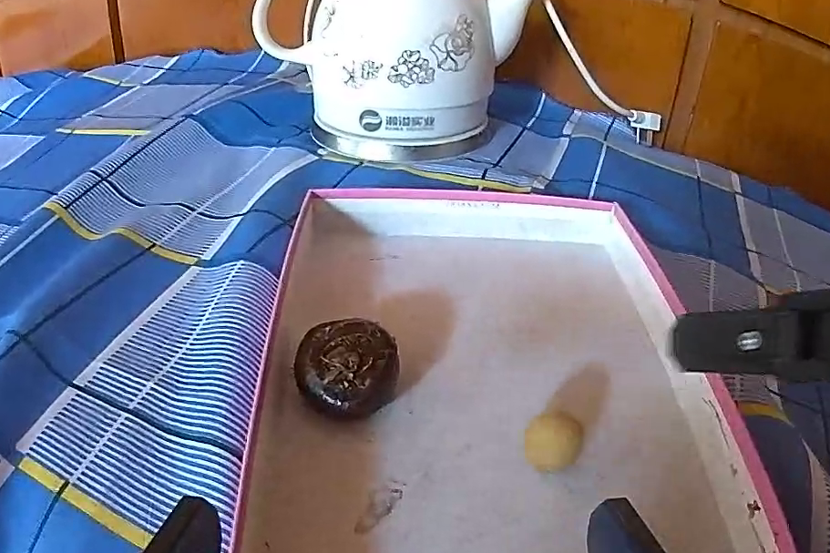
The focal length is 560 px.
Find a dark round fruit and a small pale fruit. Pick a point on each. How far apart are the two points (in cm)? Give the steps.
Dark round fruit: at (344, 366), depth ≈ 21.9 cm
Small pale fruit: at (552, 436), depth ≈ 20.9 cm
Offset in the image plane ≈ 8.5 cm
Depth offset = 21.9 - 20.9 = 1.0 cm
Straight-line distance = √(offset in the image plane² + depth offset²) = √(8.5² + 1.0²) = 8.6 cm
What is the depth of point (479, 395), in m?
0.242
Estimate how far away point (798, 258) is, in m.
0.368
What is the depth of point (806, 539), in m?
0.174
